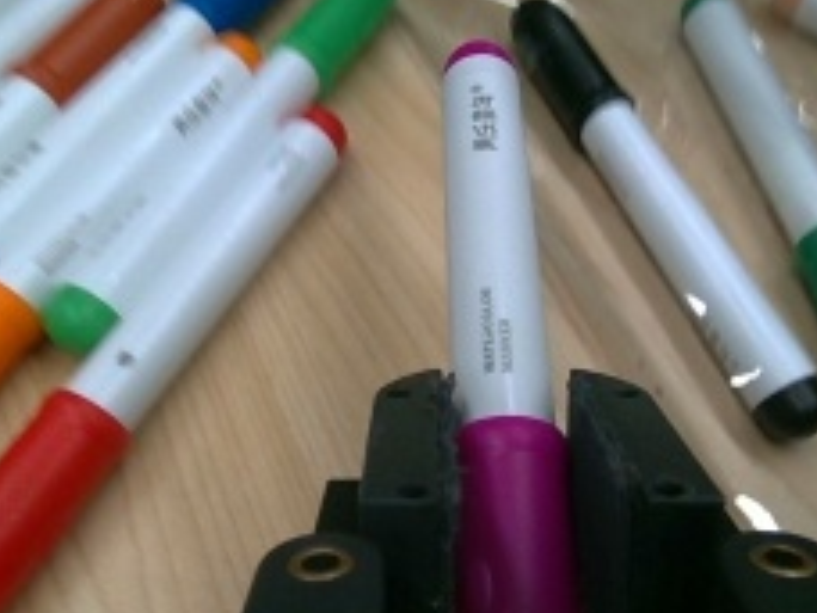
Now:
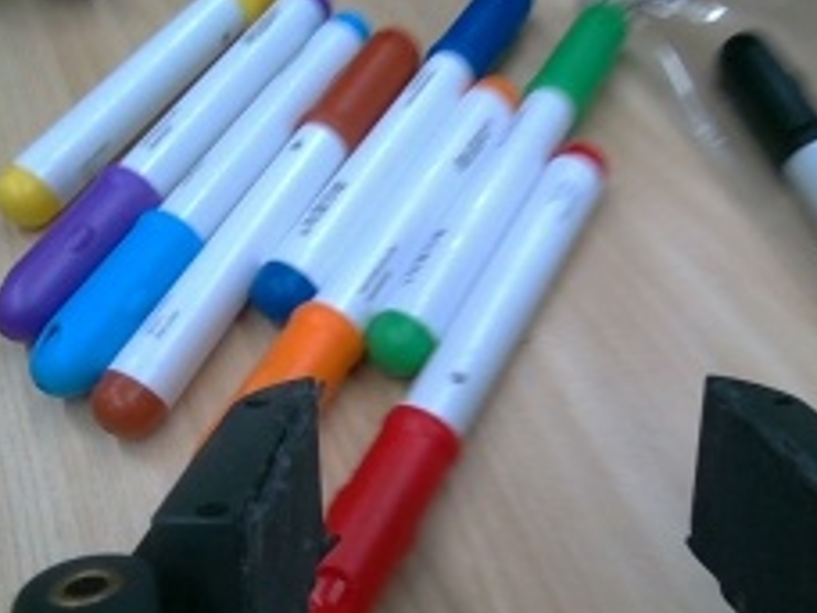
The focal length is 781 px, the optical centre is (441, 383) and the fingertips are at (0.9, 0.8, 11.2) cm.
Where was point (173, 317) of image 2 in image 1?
out of view
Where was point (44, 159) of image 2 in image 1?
out of view
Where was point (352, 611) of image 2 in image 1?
out of view
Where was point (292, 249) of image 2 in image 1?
out of view
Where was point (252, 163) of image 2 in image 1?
out of view
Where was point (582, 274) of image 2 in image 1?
[309, 248]
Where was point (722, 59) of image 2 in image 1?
[515, 21]
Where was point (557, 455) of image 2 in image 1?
[251, 443]
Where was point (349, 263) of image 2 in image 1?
[32, 232]
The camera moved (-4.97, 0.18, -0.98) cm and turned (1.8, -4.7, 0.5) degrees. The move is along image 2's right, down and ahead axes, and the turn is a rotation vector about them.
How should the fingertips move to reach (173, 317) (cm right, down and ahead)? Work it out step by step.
Match in image 1: out of view, so can't triangulate
Estimated depth ≈ 16.6 cm
Right of the camera = (x − centre x) × depth / focal length = (173 − 441) × 16.6 / 781 = -5.7 cm
Down from the camera = (y − centre y) × depth / focal length = (317 − 383) × 16.6 / 781 = -1.4 cm
Offset = (right, down, depth) − fingertips = (-5.7, -1.4, 16.6) − (0.9, 0.8, 11.2) = (-6.6, -2.2, 5.4) cm
Is that point where the fingertips would close? no
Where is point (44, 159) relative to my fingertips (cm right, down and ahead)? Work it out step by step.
Match in image 1: out of view, so can't triangulate
Estimated depth ≈ 18.9 cm
Right of the camera = (x − centre x) × depth / focal length = (44 − 441) × 18.9 / 781 = -9.6 cm
Down from the camera = (y − centre y) × depth / focal length = (159 − 383) × 18.9 / 781 = -5.4 cm
Offset = (right, down, depth) − fingertips = (-9.6, -5.4, 18.9) − (0.9, 0.8, 11.2) = (-10.5, -6.2, 7.7) cm
Is that point where the fingertips would close? no
